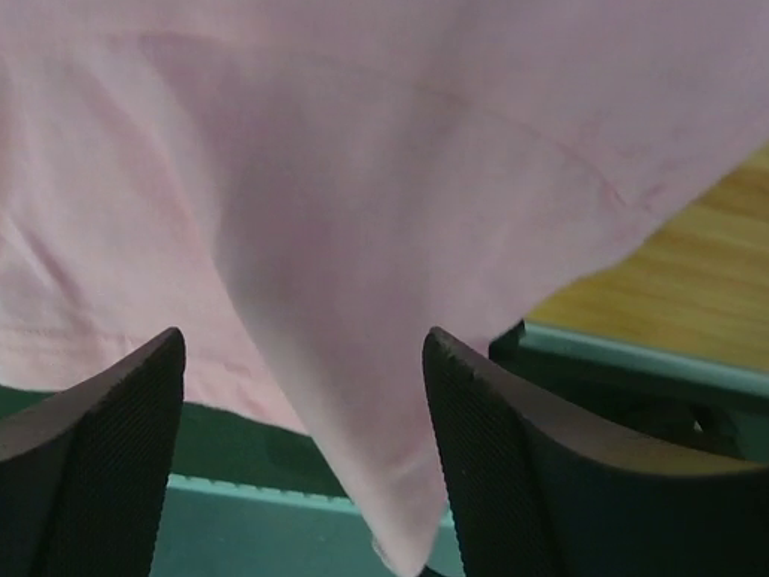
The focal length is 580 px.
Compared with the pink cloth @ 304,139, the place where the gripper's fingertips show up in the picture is lower.
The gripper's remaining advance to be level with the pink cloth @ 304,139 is 48 mm.
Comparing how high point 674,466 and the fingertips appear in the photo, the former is lower.
